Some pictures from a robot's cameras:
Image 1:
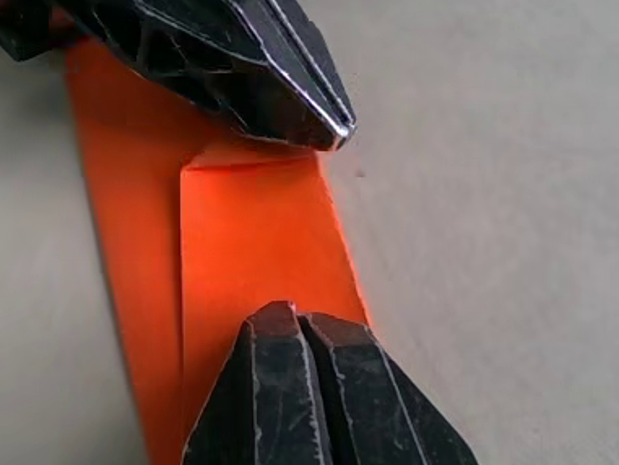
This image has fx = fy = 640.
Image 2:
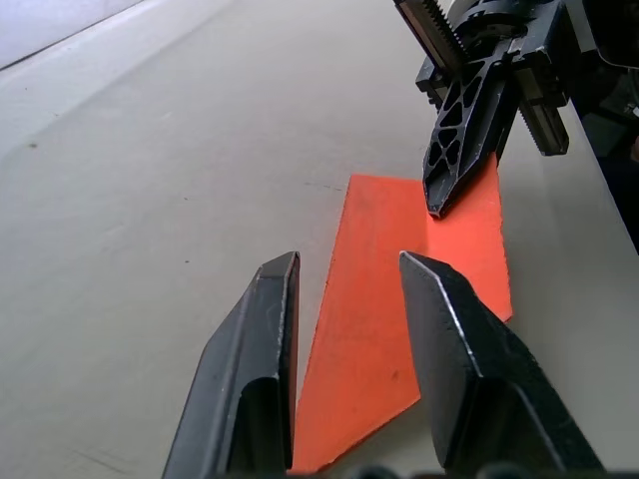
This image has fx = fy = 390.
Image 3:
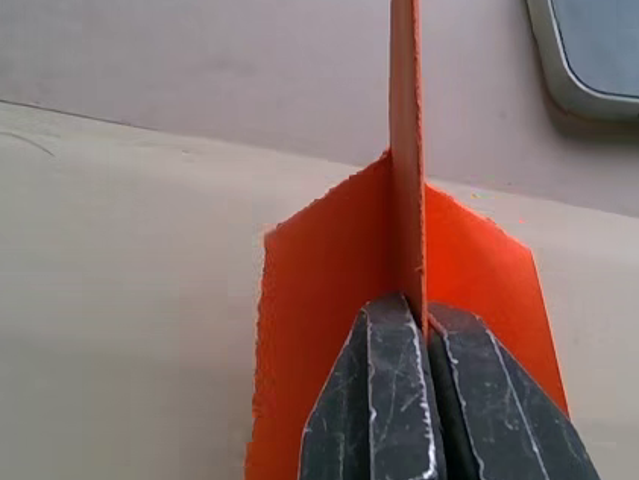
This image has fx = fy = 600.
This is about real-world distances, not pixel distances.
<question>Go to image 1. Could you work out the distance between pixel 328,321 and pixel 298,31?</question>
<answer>approximately 5.3 cm</answer>
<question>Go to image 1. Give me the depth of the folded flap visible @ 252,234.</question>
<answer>approximately 11.7 cm</answer>
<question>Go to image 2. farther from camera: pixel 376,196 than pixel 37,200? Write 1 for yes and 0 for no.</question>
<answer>1</answer>
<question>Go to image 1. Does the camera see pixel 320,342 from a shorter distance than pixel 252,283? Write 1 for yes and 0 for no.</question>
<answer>1</answer>
